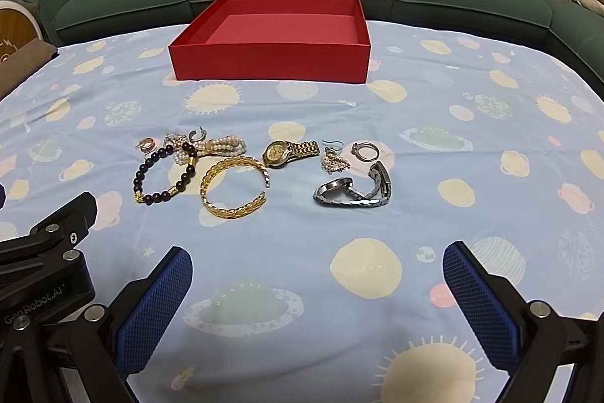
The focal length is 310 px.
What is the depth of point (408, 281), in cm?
18.7
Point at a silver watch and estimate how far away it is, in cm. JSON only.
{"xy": [356, 186], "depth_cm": 24.6}
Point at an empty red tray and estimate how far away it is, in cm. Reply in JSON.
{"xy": [273, 58], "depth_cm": 33.5}
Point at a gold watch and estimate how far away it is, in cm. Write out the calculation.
Location: (288, 150)
Endpoints: (262, 159), (316, 142)
Size in the image = sqrt((316 - 262)**2 + (159 - 142)**2) = 57 px
Physical size ~ 4.9 cm
Depth = focal length * physical size / size in the image = 310 * 4.9 / 57 = 26.6 cm
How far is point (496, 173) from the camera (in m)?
0.255
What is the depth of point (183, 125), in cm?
29.7
